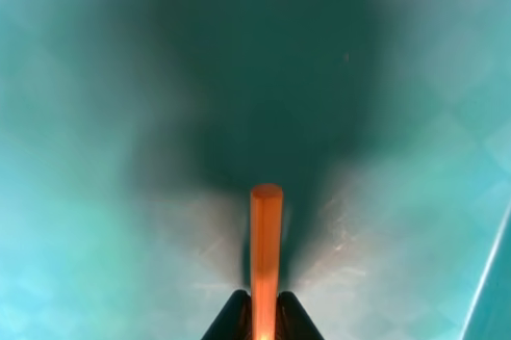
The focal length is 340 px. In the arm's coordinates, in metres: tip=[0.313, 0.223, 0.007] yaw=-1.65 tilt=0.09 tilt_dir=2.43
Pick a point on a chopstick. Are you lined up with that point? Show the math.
Chopstick: pixel (265, 239)
Spot straight below the gripper: (261, 309)
Error right in the picture ≈ 0.001 m
Error up in the picture ≈ 0.024 m
Picture right, in the arm's axes = (cos(yaw), sin(yaw)) = (cos(-1.65), sin(-1.65)) = (-0.079, -0.997)
Picture up, in the arm's axes = (-sin(yaw), cos(yaw)) = (0.997, -0.079)
Move = error right * picture right + error up * picture up = 0.001 * (-0.079, -0.997) + 0.024 * (0.997, -0.079) = (0.024, -0.003) m
Goal = tip + move = (0.313, 0.223) + (0.024, -0.003) = (0.337, 0.220) m
Distance to move = sqrt(0.024^2 + (-0.003)^2) = 0.024 m
Lined up (within 0.02 m)? 0.024 >= 0.02, so no
